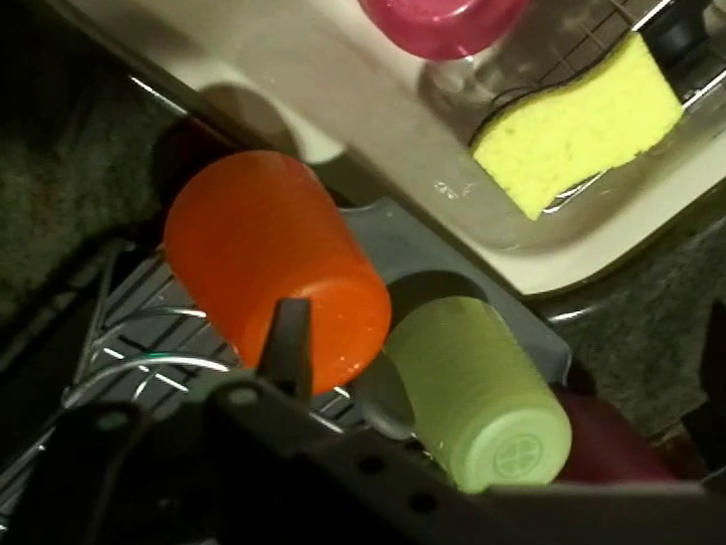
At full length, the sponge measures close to 11 centimeters.
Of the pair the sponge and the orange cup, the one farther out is the sponge.
